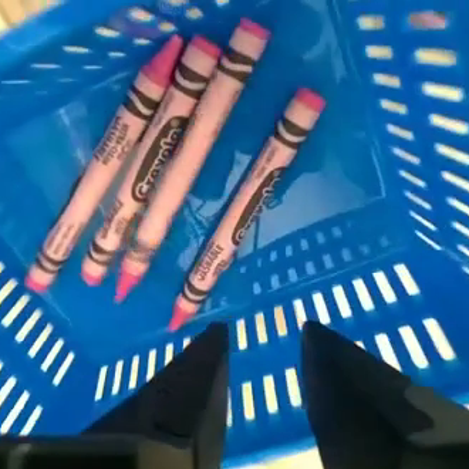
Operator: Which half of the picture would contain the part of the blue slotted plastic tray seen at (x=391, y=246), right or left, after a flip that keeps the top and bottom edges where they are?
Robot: left
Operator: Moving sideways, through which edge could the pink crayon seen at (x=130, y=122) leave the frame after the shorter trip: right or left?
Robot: left
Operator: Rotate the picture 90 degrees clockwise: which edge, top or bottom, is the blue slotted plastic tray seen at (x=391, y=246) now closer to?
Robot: bottom
